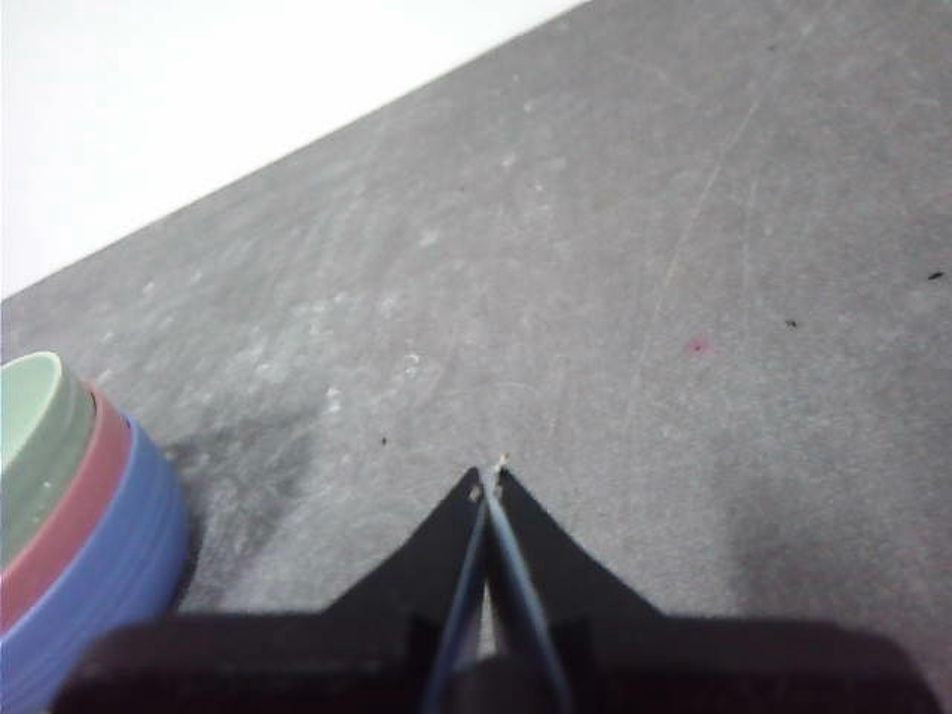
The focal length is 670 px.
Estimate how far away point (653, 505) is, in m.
0.242
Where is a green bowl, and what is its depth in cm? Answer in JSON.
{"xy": [48, 405], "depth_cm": 26.5}
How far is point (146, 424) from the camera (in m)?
0.471
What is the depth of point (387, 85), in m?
0.752
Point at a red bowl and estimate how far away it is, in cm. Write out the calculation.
Position in the image: (64, 531)
Endpoints: (19, 618), (114, 408)
Size in the image = sqrt((114 - 19)^2 + (618 - 408)^2) = 230 px
Physical size: about 9.2 cm
Depth = focal length * physical size / size in the image = 670 * 9.2 / 230 = 26.8 cm
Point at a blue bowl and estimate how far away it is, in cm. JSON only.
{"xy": [121, 579], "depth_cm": 27.8}
